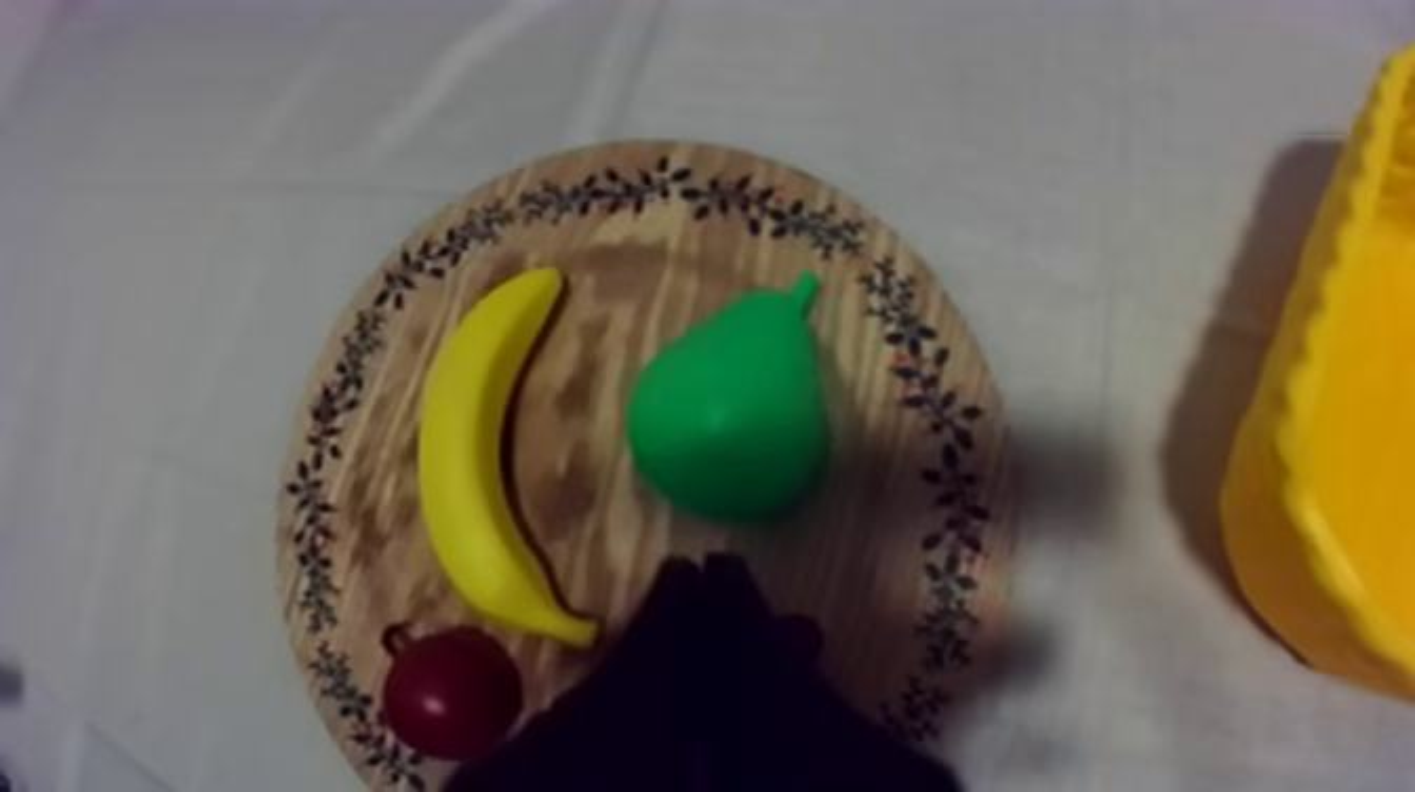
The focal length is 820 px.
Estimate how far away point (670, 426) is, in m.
0.263
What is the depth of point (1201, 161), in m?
0.301
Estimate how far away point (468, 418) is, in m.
0.294
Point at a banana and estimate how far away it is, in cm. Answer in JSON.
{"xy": [481, 485], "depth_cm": 28.9}
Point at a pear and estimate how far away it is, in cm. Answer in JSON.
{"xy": [731, 416], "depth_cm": 26.0}
